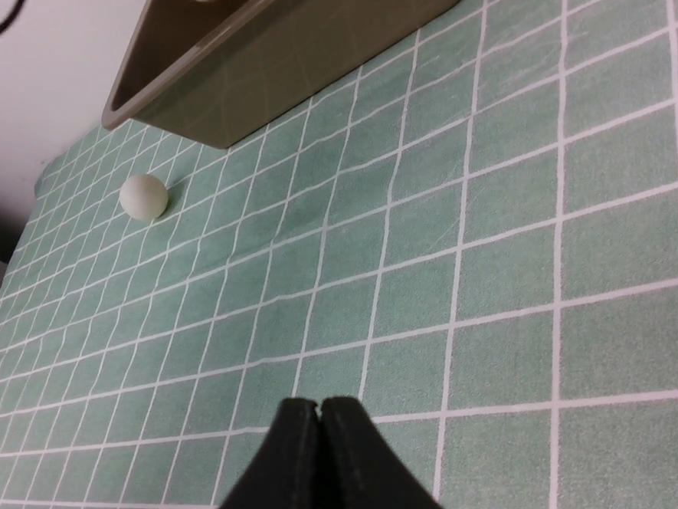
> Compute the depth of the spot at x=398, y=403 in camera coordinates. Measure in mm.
about 321 millimeters
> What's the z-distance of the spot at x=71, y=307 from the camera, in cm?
about 71.5 centimeters
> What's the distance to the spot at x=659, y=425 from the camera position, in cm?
about 23.4 centimeters
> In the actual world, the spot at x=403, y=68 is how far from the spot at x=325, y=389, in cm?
about 21.5 centimeters
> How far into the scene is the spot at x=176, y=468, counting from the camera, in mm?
about 431 millimeters
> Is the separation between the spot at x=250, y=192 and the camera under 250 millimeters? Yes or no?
no
